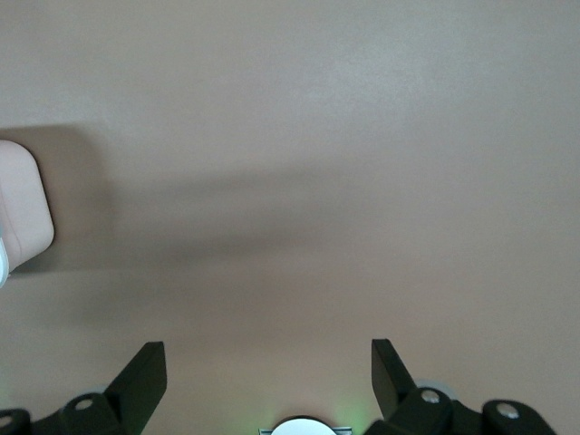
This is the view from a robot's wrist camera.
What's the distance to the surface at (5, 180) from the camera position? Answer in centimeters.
50 cm
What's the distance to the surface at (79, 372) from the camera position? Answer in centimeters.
70 cm
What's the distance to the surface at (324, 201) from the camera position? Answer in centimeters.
57 cm
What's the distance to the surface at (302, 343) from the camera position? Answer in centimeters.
65 cm
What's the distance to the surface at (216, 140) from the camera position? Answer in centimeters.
56 cm
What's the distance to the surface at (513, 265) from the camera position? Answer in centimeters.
58 cm
